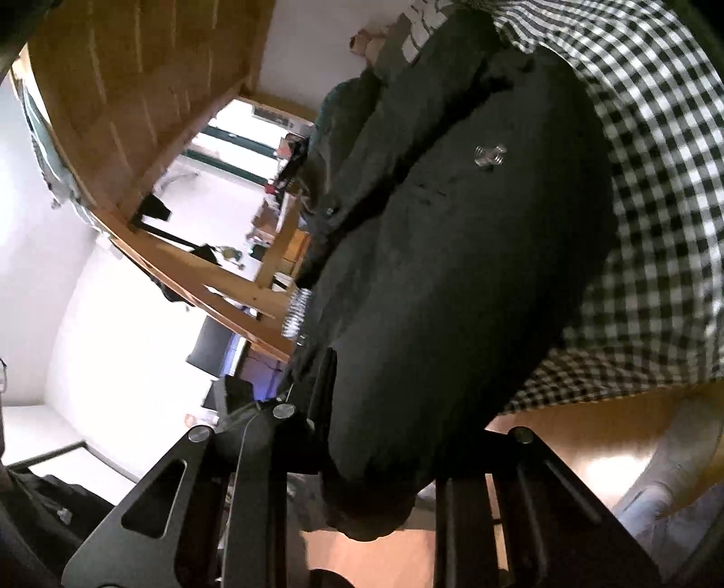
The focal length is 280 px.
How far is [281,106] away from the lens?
1326mm

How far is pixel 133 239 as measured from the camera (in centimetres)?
62.7

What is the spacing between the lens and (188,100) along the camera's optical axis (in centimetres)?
82.6

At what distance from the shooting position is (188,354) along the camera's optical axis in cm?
181.2

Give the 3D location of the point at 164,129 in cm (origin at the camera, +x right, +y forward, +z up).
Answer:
(-84.1, 78.8, 69.7)

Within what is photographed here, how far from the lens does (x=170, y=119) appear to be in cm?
78.9

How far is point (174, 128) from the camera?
2.779 ft

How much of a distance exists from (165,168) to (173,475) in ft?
4.394

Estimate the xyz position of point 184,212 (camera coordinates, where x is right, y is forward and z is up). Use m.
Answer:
(-1.585, 2.021, 0.723)

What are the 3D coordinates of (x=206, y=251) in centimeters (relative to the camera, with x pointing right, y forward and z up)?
(-64.2, 100.0, 17.3)

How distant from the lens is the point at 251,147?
1952mm

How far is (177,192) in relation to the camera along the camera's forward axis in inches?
79.98

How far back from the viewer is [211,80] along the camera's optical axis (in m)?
0.884
